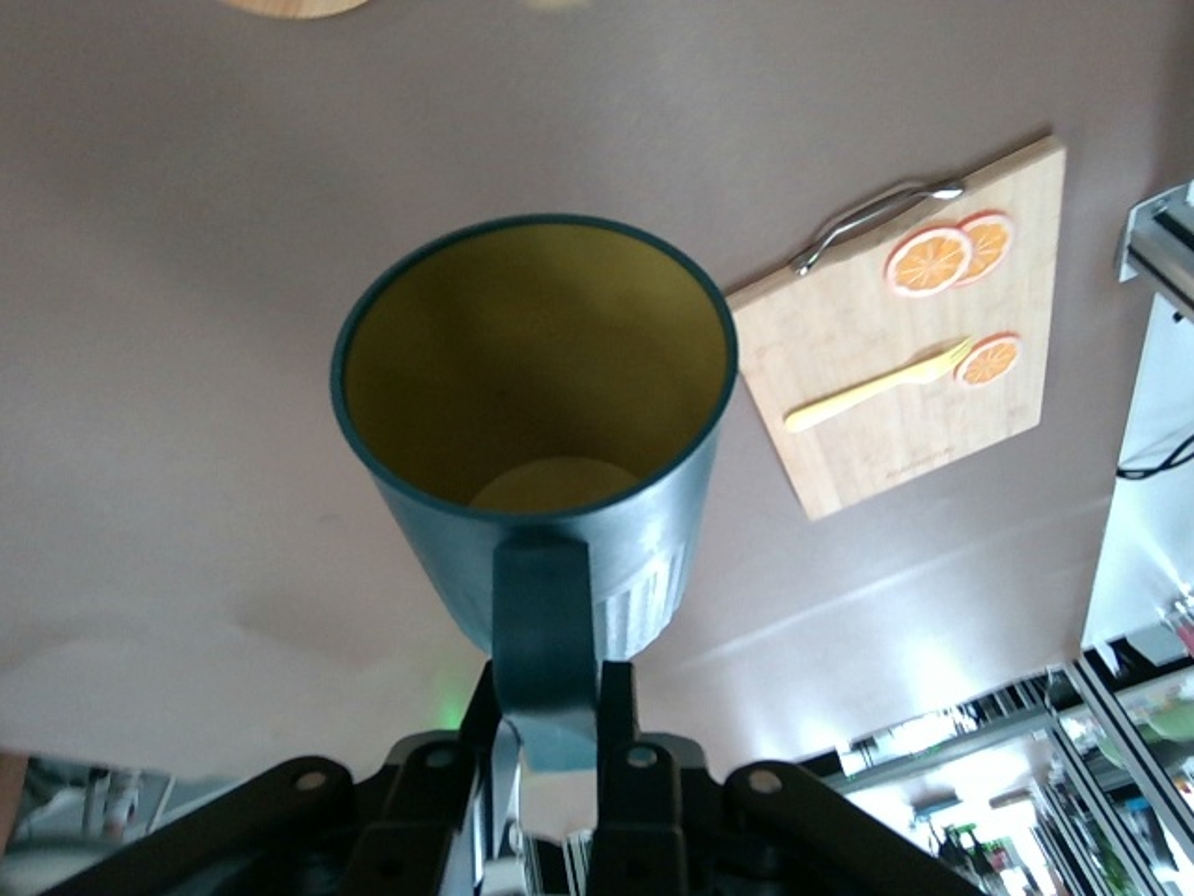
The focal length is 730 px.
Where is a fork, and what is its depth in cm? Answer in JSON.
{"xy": [803, 419], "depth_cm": 59.4}
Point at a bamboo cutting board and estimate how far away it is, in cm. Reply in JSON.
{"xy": [823, 331], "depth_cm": 52.7}
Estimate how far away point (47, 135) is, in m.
0.333
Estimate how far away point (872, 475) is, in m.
0.700
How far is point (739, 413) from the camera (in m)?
0.605
